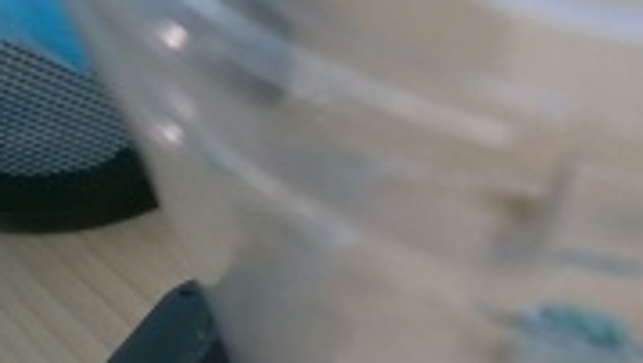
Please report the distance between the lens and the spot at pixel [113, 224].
It's 31.7cm away.

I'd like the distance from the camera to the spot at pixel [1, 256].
I'd say 31.4cm.

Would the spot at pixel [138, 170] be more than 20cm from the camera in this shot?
Yes.

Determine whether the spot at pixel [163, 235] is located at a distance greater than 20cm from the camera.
Yes.

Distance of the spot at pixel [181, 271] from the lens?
Roughly 30.0cm from the viewpoint.

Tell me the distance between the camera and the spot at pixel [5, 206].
The depth is 31.2cm.

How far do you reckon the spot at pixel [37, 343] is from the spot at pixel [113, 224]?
It's about 5.3cm.

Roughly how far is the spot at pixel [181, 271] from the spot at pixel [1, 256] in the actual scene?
They're about 7.0cm apart.

